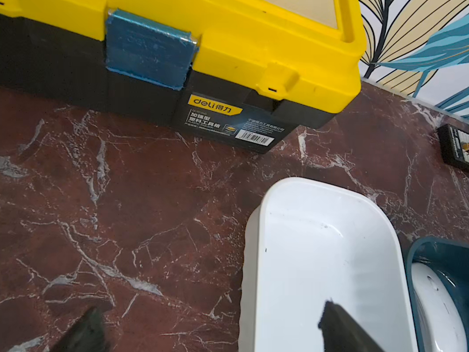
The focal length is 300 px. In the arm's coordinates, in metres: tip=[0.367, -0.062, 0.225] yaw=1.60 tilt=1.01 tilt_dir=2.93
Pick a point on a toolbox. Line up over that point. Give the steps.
Toolbox: at (156, 3)
Spot straight below the gripper: (130, 319)
Gap right in the image ≈ -0.027 m, ignoring height (the point only appears right of the landing spot because of the viewpoint)
Gap up in the image ≈ 0.177 m
Image right, in the arm's axes = (cos(yaw), sin(yaw)) = (cos(1.60), sin(1.60)) = (-0.029, 1.000)
Image up, in the arm's axes = (-sin(yaw), cos(yaw)) = (-1.000, -0.029)
Move = gap right × image right + gap up × image up = -0.027 × (-0.029, 1.000) + 0.177 × (-1.000, -0.029) = (-0.176, -0.032) m
Goal = tip + move = (0.367, -0.062) + (-0.176, -0.032) = (0.191, -0.094) m
Distance to move = √((-0.176)² + (-0.032)²) = 0.179 m
Lined up already (within 0.02 m)? 0.179 ≥ 0.02, so no
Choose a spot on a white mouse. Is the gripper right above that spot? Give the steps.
White mouse: at (442, 331)
Spot straight below the gripper: (130, 319)
Gap right in the image ≈ 0.340 m
Gap up in the image ≈ -0.011 m
Image right, in the arm's axes = (cos(yaw), sin(yaw)) = (cos(1.60), sin(1.60)) = (-0.029, 1.000)
Image up, in the arm's axes = (-sin(yaw), cos(yaw)) = (-1.000, -0.029)
Move = gap right × image right + gap up × image up = 0.340 × (-0.029, 1.000) + (-0.011) × (-1.000, -0.029) = (0.001, 0.340) m
Goal = tip + move = (0.367, -0.062) + (0.001, 0.340) = (0.368, 0.278) m
Distance to move = √(0.001² + 0.340²) = 0.340 m
Lined up (within 0.02 m)? 0.340 ≥ 0.02, so no
